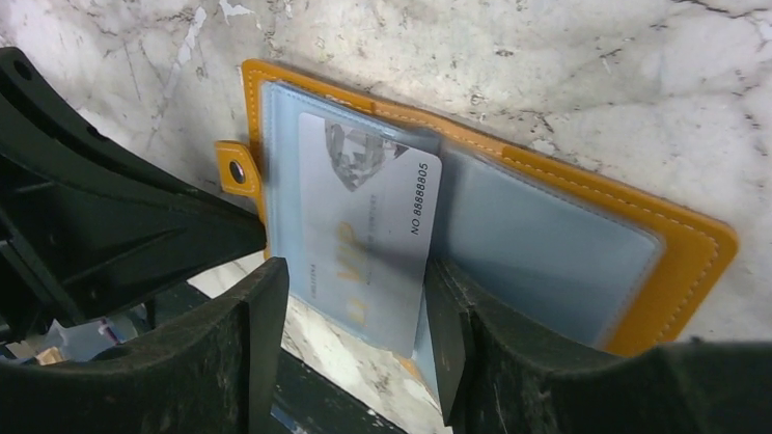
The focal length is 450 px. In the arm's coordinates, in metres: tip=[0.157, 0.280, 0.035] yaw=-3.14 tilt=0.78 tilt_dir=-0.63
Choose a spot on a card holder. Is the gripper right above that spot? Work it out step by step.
Card holder: at (693, 255)
Going straight down, the gripper lands at: (375, 255)
Offset right in the image: about 0.086 m
Offset up in the image: about 0.025 m
Image right, in the arm's axes = (cos(yaw), sin(yaw)) = (cos(-3.14), sin(-3.14)) = (-1.000, -0.002)
Image up, in the arm's axes = (-sin(yaw), cos(yaw)) = (0.002, -1.000)
Move = offset right * image right + offset up * image up = 0.086 * (-1.000, -0.002) + 0.025 * (0.002, -1.000) = (-0.086, -0.025) m
New position = tip + move = (0.157, 0.280) + (-0.086, -0.025) = (0.071, 0.255) m
Length of the move = sqrt((-0.086)^2 + (-0.025)^2) = 0.090 m
Lined up (within 0.02 m)? 0.090 >= 0.02, so no
